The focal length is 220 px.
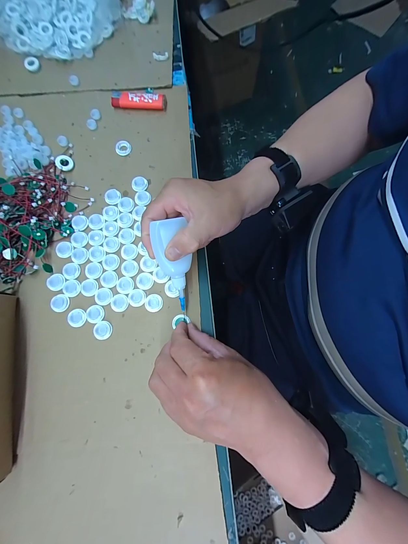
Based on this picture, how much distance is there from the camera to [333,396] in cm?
36.8

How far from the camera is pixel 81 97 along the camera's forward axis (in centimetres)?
36.0

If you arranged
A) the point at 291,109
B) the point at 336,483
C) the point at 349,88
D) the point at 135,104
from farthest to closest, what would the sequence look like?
1. the point at 291,109
2. the point at 135,104
3. the point at 349,88
4. the point at 336,483

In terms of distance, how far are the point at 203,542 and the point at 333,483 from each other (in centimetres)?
15.9

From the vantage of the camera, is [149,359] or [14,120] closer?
[149,359]

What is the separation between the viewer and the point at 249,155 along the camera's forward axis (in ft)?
3.78

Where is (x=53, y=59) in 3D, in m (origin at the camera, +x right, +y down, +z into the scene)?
(-0.249, -0.351, 0.372)

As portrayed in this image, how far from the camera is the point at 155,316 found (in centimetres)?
29.2

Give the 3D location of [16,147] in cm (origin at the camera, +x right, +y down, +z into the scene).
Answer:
(-27.8, -18.4, 33.4)

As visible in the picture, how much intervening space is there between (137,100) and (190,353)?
14.92 inches

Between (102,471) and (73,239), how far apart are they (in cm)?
28.2

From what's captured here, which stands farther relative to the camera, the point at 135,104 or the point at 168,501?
the point at 135,104

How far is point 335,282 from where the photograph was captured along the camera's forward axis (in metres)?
0.27

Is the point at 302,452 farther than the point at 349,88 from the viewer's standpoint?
No

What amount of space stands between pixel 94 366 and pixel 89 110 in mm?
380

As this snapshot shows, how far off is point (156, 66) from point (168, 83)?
0.137 feet

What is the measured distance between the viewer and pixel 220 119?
118.4cm

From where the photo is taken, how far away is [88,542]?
242 mm

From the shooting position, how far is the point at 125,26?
39.1 cm

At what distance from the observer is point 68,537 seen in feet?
0.80

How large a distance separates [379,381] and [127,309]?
1.020ft

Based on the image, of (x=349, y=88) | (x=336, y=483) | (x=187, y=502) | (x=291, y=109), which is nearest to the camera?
(x=336, y=483)

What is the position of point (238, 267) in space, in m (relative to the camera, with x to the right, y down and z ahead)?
(0.072, -0.008, 0.466)
